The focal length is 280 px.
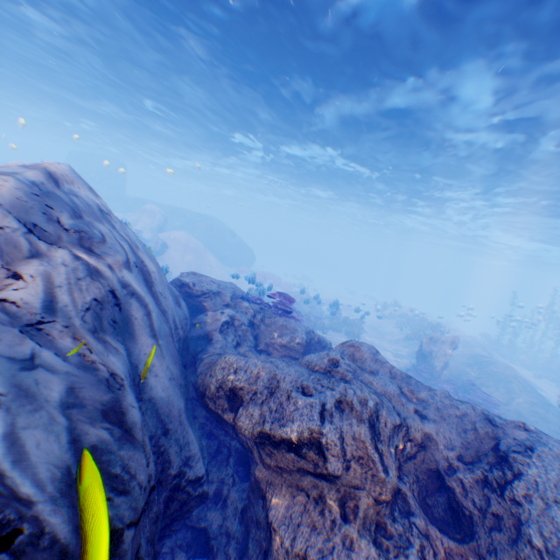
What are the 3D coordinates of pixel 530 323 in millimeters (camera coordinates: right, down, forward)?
(19921, 3442, 22250)

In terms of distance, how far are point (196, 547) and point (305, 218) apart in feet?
211

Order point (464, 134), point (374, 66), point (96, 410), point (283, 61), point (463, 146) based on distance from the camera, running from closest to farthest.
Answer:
1. point (96, 410)
2. point (374, 66)
3. point (283, 61)
4. point (464, 134)
5. point (463, 146)

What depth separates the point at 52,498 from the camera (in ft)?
4.69

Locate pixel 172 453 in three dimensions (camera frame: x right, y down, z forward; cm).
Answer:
(-137, 223, 359)

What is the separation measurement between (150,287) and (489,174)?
20.7 metres

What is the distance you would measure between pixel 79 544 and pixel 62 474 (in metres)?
0.40

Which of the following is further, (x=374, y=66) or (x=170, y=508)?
(x=374, y=66)

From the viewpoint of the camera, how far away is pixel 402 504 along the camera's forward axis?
12.0ft

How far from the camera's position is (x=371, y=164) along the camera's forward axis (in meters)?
20.7

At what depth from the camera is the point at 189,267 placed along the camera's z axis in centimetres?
2458

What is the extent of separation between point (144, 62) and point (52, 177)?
14.8 m

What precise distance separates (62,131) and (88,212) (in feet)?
156

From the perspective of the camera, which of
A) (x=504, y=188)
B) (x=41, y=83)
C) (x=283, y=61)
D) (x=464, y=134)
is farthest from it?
(x=41, y=83)

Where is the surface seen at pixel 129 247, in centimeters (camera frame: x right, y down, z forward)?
(-263, -58, 491)

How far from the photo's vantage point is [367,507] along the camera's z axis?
3.32 metres

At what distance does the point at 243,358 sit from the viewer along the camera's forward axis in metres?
4.27

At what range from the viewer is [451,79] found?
10.3 metres

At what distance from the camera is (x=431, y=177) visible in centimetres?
2020

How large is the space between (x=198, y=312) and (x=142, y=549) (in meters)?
6.21

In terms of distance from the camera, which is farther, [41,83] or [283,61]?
[41,83]

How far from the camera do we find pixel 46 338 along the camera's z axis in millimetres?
2605
